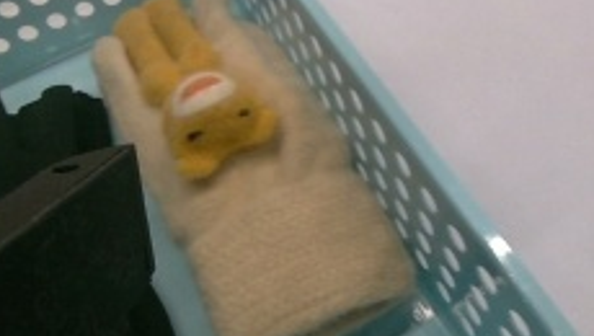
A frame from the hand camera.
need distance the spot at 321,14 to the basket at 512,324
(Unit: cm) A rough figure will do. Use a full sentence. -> Measured point to point, the spot at 321,14 and the basket at 512,324 are 12 cm apart.
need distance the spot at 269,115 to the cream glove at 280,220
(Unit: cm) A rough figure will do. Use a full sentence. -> Measured point to point, the spot at 269,115 and the cream glove at 280,220 are 4 cm apart.
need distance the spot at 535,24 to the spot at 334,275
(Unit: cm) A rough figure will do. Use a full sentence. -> Measured point to point, the spot at 535,24 and the spot at 334,275 are 19 cm apart.
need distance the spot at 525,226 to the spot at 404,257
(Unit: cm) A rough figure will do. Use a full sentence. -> Measured point to point, the spot at 525,226 and the spot at 404,257 are 7 cm apart.
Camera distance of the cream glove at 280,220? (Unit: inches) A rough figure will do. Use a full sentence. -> Seen from the camera, the cream glove at 280,220 lies at a depth of 8 in.
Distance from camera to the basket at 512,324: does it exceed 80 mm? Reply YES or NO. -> YES.
